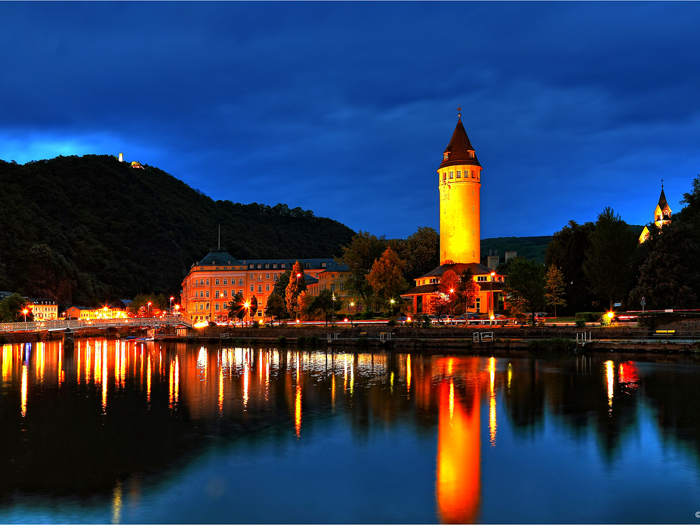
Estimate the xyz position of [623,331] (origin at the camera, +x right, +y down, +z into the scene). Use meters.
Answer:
(21.63, 5.45, 51.10)

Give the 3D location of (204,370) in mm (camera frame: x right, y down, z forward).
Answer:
(-10237, 7598, 45853)

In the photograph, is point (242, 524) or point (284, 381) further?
point (284, 381)

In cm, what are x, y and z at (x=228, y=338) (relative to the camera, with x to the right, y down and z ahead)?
(-1459, 917, 7830)

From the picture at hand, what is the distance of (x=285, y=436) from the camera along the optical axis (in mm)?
22881

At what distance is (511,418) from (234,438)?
35.9 ft

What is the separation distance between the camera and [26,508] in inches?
609

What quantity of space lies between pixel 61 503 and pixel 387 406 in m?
16.0

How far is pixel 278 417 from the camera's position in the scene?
26.7 meters

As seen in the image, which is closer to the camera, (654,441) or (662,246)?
(654,441)

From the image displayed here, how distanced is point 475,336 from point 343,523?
4387 cm

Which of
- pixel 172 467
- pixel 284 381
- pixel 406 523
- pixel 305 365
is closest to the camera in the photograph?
pixel 406 523

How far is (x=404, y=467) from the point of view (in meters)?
19.0

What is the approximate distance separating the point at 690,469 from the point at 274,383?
2363cm

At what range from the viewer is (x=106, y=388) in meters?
36.6

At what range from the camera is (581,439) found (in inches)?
866

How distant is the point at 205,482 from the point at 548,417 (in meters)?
14.5

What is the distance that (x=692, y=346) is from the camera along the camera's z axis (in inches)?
1756

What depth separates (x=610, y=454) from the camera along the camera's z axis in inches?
791

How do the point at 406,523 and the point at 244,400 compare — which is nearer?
the point at 406,523

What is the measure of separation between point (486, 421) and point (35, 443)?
639 inches

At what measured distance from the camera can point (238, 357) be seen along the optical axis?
5569 centimetres

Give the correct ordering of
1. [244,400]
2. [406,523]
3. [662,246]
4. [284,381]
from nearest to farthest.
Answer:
[406,523] → [244,400] → [284,381] → [662,246]
